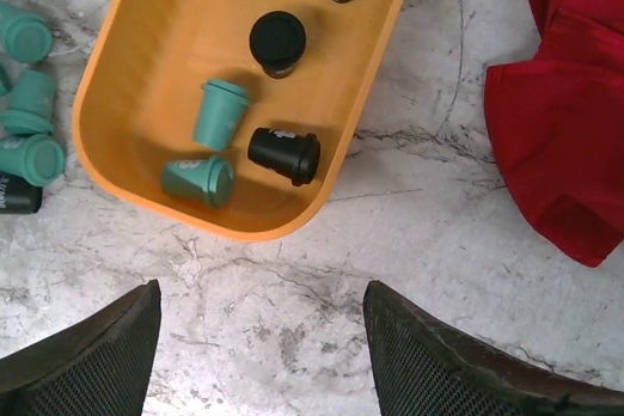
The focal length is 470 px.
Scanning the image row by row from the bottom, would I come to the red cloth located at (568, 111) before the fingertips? no
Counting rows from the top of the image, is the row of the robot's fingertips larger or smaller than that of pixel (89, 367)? smaller
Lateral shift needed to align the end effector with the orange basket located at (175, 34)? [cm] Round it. left by 6
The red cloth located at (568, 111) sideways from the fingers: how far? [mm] right by 196
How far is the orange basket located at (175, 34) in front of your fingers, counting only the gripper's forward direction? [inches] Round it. 10
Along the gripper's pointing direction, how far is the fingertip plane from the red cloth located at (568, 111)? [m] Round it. 0.17
